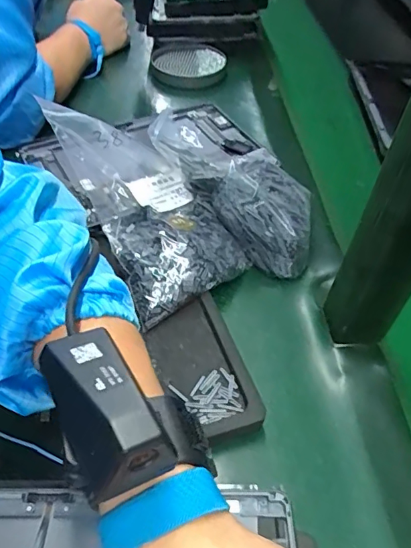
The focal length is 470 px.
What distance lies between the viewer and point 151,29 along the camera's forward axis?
0.748m

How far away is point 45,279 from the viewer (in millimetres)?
241

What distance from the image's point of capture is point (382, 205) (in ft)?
1.089

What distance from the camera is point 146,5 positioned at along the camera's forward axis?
0.694 m

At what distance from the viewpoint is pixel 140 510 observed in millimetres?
191

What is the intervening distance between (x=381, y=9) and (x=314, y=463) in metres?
1.008

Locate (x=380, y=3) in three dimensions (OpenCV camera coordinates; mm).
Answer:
(366, -565, 1033)

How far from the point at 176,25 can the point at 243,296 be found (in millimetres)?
492

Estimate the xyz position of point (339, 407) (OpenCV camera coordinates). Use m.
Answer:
(0.103, 0.103, 0.362)

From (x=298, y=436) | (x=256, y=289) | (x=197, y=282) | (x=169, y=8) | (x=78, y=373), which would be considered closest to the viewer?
(x=78, y=373)

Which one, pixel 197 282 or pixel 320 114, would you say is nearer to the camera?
pixel 197 282

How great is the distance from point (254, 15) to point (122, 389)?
71.7 cm

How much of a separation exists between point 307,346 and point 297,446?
91 millimetres

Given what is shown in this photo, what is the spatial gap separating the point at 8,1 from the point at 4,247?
368 mm

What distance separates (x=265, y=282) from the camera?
1.496ft

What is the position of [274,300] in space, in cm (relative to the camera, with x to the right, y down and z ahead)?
(6.4, 2.5, 44.2)

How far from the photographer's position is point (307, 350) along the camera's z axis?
39.9 cm

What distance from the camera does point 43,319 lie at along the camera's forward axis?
0.242 meters

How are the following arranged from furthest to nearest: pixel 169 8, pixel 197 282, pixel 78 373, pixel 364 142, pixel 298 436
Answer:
pixel 169 8
pixel 364 142
pixel 197 282
pixel 298 436
pixel 78 373

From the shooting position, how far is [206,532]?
18.5 cm

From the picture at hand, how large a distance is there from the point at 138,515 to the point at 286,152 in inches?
21.06

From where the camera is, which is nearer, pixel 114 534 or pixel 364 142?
pixel 114 534

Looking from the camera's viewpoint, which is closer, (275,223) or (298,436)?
(298,436)
